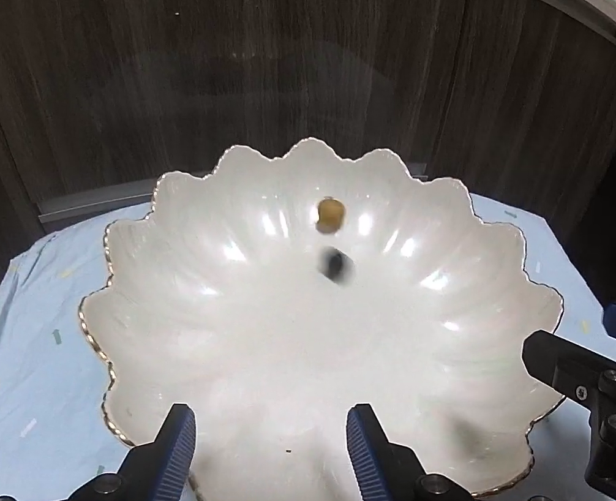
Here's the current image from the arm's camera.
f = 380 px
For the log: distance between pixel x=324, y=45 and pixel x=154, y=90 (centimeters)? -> 20.5
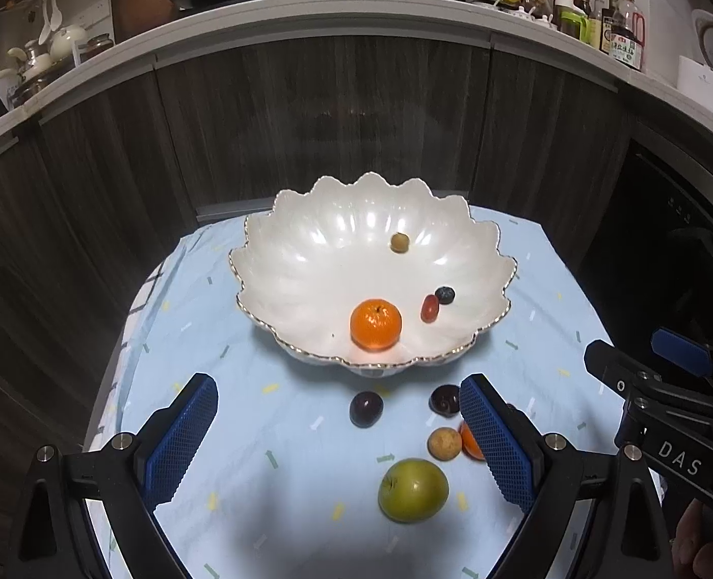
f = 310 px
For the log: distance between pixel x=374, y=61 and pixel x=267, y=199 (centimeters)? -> 33.6
